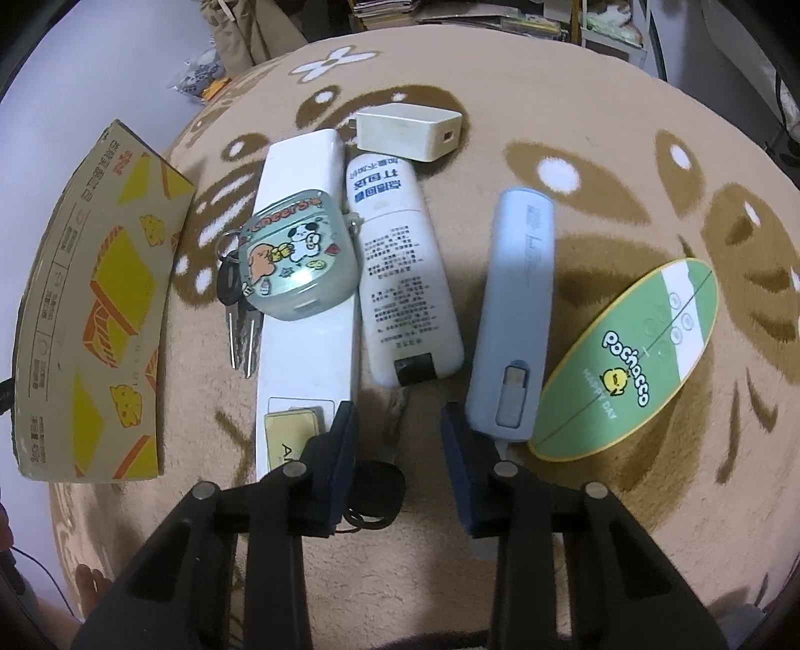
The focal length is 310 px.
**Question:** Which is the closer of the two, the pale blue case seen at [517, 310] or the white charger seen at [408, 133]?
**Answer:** the pale blue case

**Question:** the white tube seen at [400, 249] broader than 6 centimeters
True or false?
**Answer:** false

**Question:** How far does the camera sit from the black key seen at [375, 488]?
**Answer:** 11.1 centimeters

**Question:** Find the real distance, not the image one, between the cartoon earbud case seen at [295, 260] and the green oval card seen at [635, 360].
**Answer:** 15.4 centimeters

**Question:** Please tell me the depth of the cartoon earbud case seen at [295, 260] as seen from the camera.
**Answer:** 12.0 centimeters

